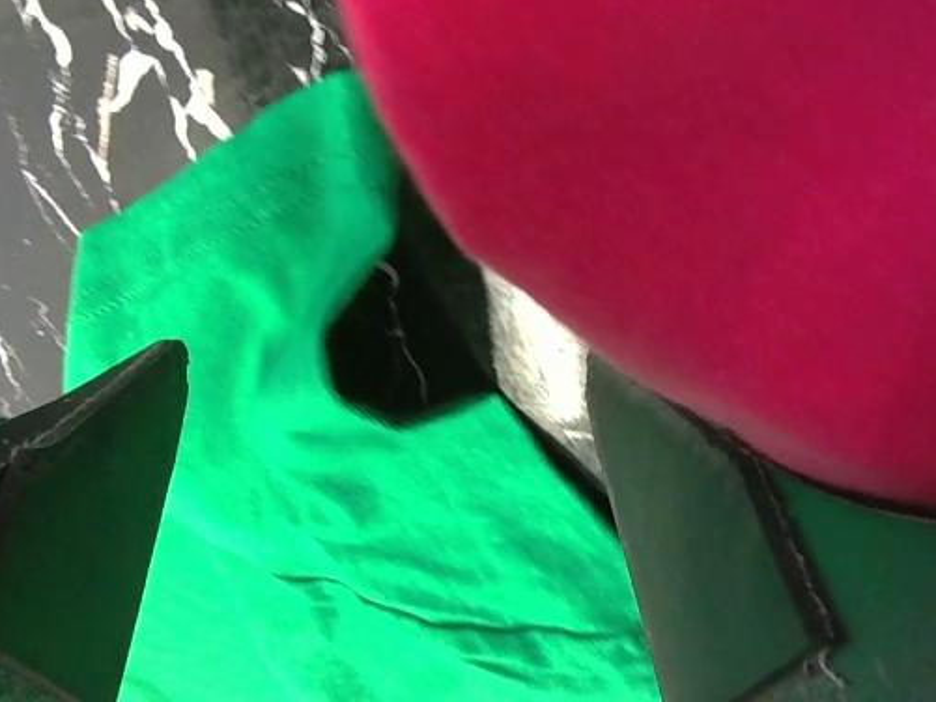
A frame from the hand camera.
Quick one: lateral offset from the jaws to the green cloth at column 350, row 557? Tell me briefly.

11 millimeters to the left or so.

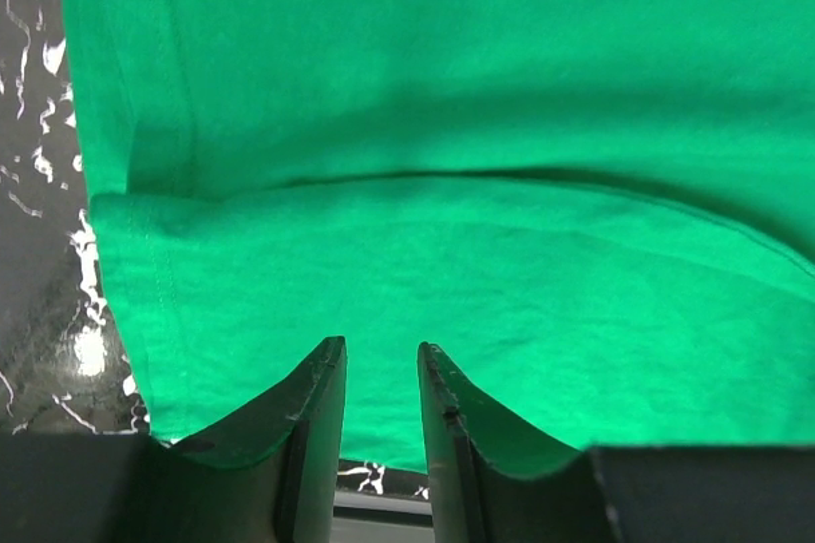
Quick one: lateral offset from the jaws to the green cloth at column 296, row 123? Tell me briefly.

31 millimeters to the left or so.

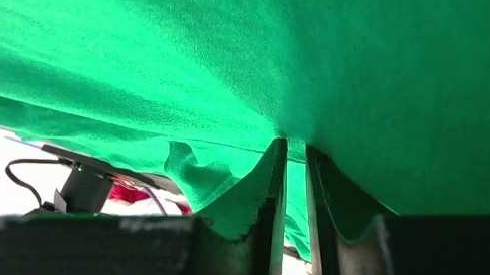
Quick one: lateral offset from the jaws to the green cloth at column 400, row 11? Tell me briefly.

25 millimeters to the right or so.

